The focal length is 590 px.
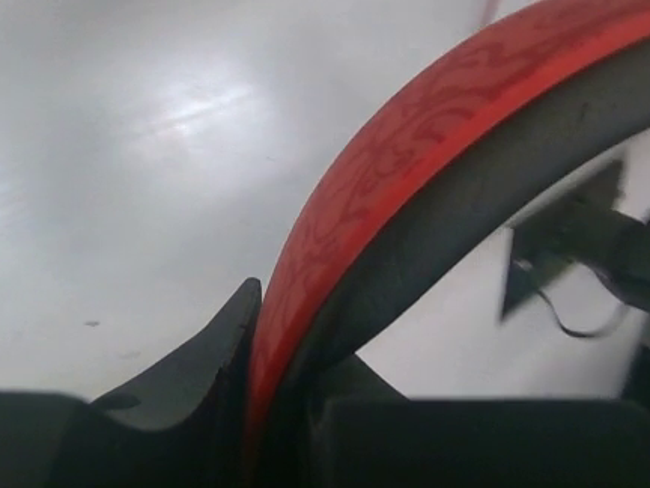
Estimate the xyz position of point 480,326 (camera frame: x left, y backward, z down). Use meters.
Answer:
(-0.156, -0.604, 0.082)

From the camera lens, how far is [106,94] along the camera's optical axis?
0.867 feet

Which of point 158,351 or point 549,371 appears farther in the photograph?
point 549,371

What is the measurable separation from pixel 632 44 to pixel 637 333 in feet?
3.520

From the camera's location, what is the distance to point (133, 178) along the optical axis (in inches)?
11.49

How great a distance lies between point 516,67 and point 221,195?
272 millimetres

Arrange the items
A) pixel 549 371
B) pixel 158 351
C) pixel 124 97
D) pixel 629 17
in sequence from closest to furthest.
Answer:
pixel 629 17 < pixel 124 97 < pixel 158 351 < pixel 549 371

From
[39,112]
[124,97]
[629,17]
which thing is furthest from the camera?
[124,97]

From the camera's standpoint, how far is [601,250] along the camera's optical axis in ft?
1.872

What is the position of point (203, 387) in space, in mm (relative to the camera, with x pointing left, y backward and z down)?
(15, -75, 18)

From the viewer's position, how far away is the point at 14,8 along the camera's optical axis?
0.225 m

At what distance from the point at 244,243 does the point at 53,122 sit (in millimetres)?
138

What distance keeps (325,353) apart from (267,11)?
0.257m

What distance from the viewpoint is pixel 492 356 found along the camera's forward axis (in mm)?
658

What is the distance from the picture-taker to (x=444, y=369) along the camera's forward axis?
1.946 ft

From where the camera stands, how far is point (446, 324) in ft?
1.820

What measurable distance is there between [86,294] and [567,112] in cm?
28.2

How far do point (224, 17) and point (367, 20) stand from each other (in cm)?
9.8

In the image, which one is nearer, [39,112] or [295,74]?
[39,112]

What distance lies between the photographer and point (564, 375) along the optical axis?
85.2cm

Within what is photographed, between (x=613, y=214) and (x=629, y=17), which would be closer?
(x=629, y=17)

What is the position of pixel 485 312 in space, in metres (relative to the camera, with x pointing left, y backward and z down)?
(-0.159, -0.599, 0.068)

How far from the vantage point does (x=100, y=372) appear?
331 millimetres
